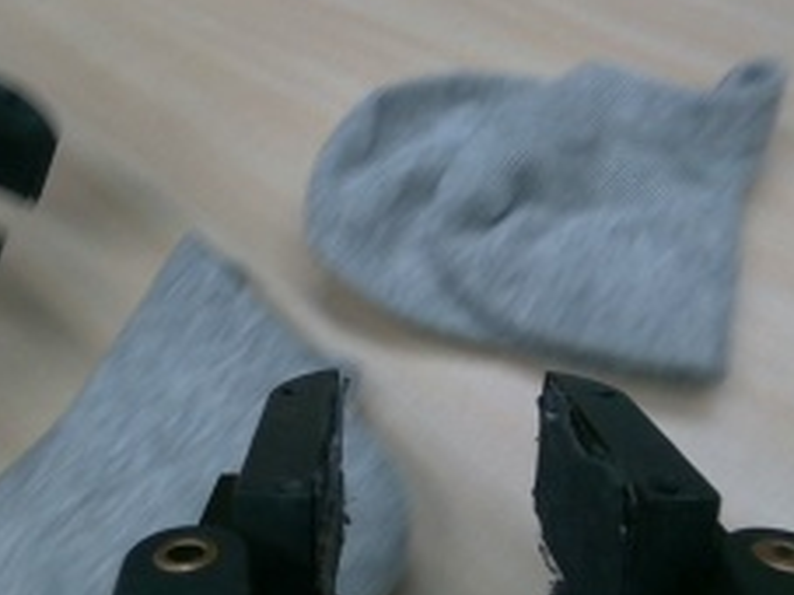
The sock @ [543, 243] length?
Options: 0.092m | 0.196m
0.092m
Give me the range from the camera to the sock @ [543, 243].
Options: 0.165m | 0.357m | 0.243m | 0.525m
0.165m
